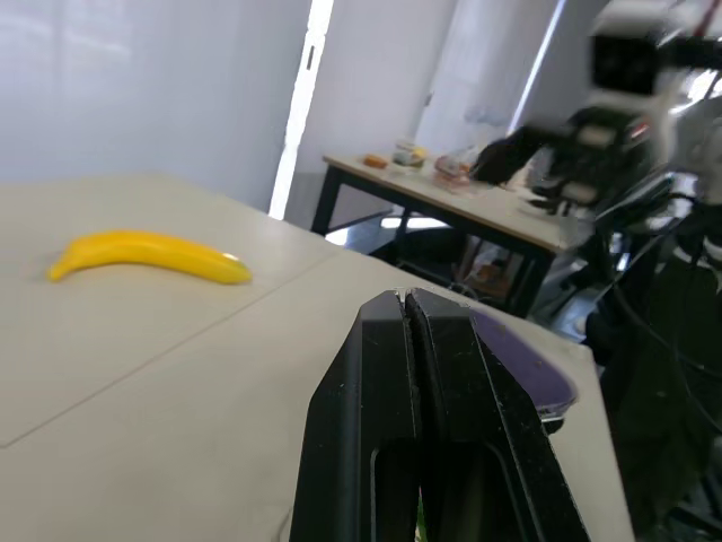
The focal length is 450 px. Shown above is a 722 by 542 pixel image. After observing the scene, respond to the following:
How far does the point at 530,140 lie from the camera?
26.3 centimetres

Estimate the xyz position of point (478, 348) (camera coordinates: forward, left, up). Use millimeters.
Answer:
(70, -18, -12)

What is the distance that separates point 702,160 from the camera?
314mm

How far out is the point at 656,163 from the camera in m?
0.268

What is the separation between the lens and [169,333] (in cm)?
38.5

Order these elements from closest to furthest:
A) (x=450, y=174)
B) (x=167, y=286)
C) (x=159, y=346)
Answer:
(x=159, y=346)
(x=167, y=286)
(x=450, y=174)

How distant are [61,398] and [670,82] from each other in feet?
1.387

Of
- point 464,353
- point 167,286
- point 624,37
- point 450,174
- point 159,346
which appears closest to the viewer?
point 464,353

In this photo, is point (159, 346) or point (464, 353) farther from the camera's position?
point (159, 346)

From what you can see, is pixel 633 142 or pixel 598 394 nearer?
pixel 633 142

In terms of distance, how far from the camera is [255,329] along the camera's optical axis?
0.432 meters

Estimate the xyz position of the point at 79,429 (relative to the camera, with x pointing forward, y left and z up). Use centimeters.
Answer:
(27.2, 17.6, -9.7)

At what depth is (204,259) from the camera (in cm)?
48.6

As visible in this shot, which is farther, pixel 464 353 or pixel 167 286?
pixel 167 286

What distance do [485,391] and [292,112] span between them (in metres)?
1.319

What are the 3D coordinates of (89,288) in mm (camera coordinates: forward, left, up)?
(410, 255, -14)

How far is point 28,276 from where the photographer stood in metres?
0.398

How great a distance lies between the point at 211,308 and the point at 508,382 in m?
0.413

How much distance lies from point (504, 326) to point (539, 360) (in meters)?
0.049

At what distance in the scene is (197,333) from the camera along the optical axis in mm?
397

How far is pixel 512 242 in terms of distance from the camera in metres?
1.191

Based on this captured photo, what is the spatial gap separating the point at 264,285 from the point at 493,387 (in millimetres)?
473

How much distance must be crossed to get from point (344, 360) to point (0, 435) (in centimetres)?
28.8
